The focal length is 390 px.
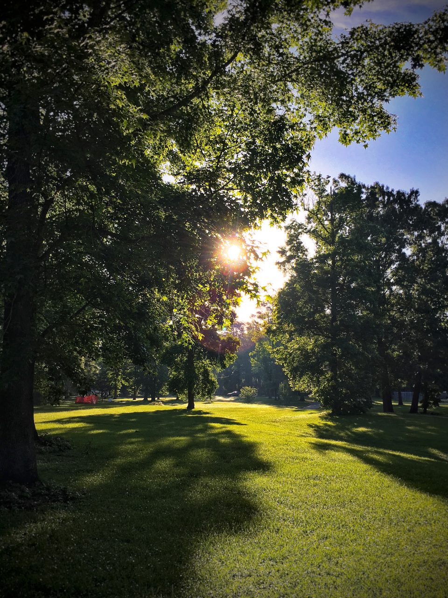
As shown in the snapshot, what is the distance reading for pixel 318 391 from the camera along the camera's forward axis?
1367 inches

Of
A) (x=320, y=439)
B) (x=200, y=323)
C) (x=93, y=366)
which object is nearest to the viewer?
(x=200, y=323)

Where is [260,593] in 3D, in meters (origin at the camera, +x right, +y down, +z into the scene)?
(0.50, 4.03, 5.29)

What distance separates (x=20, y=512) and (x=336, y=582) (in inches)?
239

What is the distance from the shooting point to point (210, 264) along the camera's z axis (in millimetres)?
10289

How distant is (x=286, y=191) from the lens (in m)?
10.1

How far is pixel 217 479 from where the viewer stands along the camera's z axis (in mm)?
10977

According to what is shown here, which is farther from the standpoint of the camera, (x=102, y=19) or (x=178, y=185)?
(x=178, y=185)

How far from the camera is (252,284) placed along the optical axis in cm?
946

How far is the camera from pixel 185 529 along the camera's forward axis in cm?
734

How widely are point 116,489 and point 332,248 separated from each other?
99.5ft

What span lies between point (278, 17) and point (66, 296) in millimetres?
7975

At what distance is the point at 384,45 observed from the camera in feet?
27.1

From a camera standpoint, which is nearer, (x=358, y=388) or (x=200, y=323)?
(x=200, y=323)

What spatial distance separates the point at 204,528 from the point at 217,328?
524 cm

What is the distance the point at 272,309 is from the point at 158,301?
27.3 m

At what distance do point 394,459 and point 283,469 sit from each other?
5.86 metres

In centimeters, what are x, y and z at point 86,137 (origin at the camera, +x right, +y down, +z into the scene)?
(-280, -329, 786)

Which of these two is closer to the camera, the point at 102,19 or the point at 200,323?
the point at 102,19

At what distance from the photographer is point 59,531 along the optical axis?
6.85 meters

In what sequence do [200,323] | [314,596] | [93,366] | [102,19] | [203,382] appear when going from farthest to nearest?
1. [93,366]
2. [203,382]
3. [200,323]
4. [102,19]
5. [314,596]

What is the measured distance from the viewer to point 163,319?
44.7ft

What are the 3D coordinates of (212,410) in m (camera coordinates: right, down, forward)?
(-1.23, 12.07, 41.62)
